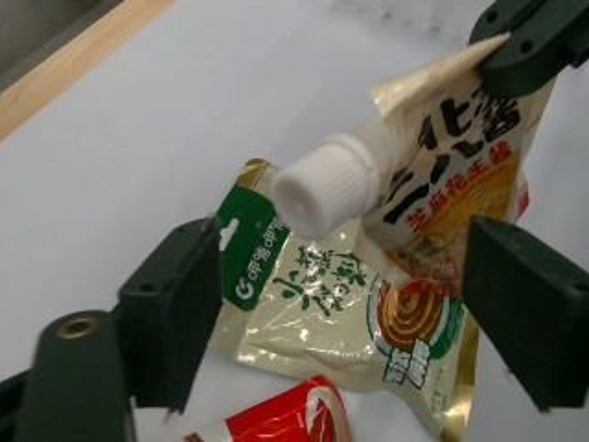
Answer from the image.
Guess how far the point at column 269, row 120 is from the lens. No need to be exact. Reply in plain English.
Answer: The depth of the point at column 269, row 120 is 33 centimeters.
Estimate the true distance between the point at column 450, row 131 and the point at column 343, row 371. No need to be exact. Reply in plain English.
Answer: The real-world distance between the point at column 450, row 131 and the point at column 343, row 371 is approximately 15 centimeters.
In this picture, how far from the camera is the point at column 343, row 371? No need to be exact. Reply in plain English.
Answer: From the viewpoint of this photo, the point at column 343, row 371 is 22 centimeters away.
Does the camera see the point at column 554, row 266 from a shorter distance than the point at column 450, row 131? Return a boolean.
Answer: true
